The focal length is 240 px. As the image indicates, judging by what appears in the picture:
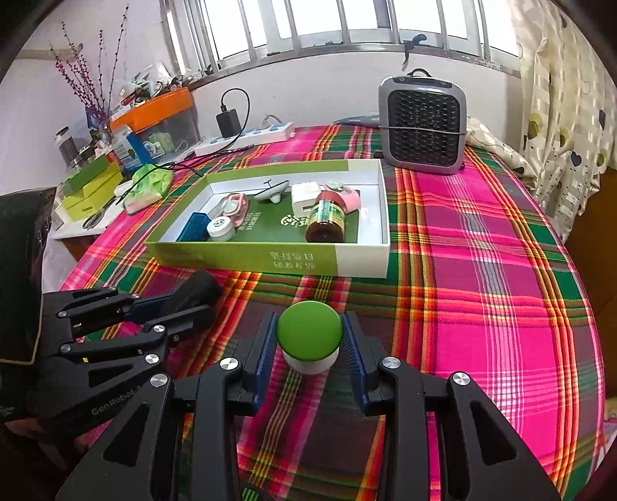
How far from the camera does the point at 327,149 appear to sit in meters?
0.390

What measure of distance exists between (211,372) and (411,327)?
0.415 feet

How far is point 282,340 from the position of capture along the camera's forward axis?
0.367 ft

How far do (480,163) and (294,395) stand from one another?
422 millimetres

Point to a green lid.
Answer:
(309, 336)

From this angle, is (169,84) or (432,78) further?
(169,84)

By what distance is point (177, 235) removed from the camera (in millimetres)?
262

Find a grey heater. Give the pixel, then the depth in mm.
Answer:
[423,131], 239 mm

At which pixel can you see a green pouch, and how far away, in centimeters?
(151, 185), 35.2 centimeters

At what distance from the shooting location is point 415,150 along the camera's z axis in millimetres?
259

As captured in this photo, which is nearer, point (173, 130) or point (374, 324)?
point (374, 324)

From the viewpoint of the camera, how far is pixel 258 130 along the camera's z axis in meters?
0.488

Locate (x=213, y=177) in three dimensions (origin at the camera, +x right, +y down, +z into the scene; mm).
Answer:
(-132, -117, 306)

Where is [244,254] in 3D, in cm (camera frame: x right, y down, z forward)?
(-5.0, -0.3, 18.6)

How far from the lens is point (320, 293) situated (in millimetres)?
177

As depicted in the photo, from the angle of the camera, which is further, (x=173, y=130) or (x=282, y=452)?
(x=173, y=130)

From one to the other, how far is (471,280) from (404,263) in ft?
0.197

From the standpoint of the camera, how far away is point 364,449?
9.6cm

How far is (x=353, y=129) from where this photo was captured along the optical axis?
1.522 ft

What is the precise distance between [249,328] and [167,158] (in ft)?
2.296

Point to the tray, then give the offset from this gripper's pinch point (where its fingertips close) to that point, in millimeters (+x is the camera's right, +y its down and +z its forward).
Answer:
(270, 263), offset (-30, -33, 59)
